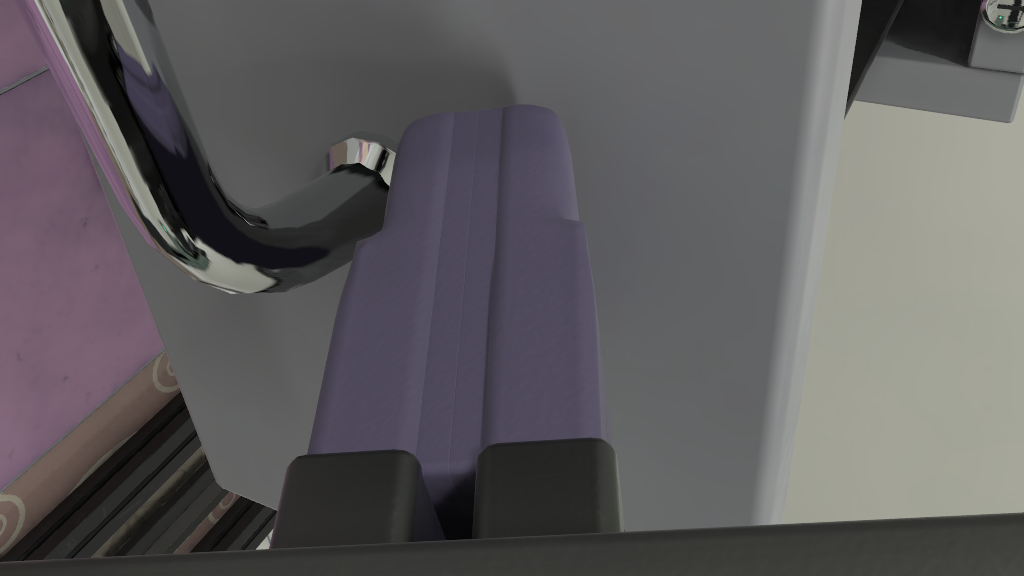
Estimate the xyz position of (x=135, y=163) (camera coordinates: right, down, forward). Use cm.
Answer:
(-3.9, -1.3, 10.0)

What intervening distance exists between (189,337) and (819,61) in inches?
5.62

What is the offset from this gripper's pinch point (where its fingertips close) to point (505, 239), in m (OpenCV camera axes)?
(0.001, 0.004, -0.032)

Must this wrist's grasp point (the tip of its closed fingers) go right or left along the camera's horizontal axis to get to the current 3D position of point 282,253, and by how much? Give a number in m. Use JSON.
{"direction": "left", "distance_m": 0.027}

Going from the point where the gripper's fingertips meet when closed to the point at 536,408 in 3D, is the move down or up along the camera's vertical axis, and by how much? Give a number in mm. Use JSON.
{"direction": "down", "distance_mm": 19}

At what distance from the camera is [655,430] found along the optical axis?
0.495 feet

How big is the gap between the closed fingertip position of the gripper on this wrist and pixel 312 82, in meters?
0.04

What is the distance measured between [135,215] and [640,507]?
9.5 cm

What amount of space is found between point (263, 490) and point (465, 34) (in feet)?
0.46

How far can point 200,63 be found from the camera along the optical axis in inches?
5.93

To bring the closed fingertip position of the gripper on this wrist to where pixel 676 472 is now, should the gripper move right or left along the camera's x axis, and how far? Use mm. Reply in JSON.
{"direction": "right", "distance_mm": 27}

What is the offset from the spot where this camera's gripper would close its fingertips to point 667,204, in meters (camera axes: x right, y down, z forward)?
(0.021, -0.002, -0.006)

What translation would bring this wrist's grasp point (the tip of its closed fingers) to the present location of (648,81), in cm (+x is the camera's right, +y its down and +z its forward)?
(1.8, -1.6, -1.5)

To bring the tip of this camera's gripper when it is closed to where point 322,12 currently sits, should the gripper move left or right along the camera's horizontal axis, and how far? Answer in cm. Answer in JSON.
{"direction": "left", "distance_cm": 2.5}

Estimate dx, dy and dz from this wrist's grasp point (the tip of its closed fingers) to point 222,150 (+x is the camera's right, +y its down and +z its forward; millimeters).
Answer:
(-47, -14, 29)

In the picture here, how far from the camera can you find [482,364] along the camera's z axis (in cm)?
8.9

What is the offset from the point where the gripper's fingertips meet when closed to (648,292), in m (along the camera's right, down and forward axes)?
(0.020, 0.010, 0.004)

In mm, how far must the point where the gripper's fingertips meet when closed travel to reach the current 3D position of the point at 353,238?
21

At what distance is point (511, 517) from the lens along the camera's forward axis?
0.07 metres

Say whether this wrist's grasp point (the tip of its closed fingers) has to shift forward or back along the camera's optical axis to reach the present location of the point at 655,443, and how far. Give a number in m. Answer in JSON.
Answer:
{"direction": "forward", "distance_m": 0.022}
